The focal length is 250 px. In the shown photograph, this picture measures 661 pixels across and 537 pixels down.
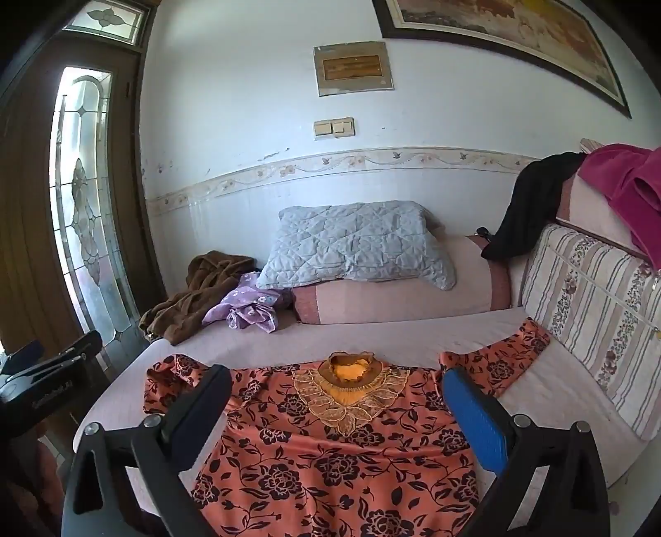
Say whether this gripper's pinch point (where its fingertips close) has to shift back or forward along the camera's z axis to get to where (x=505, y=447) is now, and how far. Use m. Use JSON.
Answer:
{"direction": "back", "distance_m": 0.074}

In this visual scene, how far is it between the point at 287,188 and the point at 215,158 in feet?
1.375

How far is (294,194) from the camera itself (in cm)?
104.6

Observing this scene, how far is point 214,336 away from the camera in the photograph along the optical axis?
81.6 centimetres

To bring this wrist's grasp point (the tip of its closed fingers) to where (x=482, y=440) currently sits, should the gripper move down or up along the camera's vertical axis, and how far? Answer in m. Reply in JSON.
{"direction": "down", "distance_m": 0.018}

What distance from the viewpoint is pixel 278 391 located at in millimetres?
559

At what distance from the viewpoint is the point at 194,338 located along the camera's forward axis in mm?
811

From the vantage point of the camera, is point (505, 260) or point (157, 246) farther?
point (157, 246)

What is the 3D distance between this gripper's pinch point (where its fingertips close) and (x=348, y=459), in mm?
348

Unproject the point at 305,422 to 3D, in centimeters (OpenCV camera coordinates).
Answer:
(-5.8, 26.6, 46.6)

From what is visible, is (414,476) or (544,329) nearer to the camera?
(414,476)

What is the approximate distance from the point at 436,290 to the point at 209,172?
114.7cm

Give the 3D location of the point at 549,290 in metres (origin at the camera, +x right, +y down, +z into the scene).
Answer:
(0.682, -0.005, 0.588)

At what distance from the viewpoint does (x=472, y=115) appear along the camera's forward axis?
0.795 meters

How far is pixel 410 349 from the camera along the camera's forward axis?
677 mm

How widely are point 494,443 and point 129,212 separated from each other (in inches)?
58.73

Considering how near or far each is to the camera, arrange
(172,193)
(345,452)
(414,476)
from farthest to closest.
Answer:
1. (172,193)
2. (345,452)
3. (414,476)

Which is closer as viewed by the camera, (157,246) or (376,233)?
(376,233)

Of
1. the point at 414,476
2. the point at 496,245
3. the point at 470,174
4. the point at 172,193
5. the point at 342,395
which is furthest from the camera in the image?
the point at 172,193

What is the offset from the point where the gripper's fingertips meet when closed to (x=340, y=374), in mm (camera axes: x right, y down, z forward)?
(16, 167, 475)

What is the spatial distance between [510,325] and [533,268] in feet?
0.720

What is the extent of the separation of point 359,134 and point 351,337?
32.08 inches

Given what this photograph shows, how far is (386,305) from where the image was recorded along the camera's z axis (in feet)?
2.741

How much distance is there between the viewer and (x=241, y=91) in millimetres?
870

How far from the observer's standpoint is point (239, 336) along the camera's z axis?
0.801 meters

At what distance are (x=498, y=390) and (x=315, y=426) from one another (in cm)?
40.8

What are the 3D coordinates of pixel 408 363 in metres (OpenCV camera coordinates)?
(0.192, 0.185, 0.617)
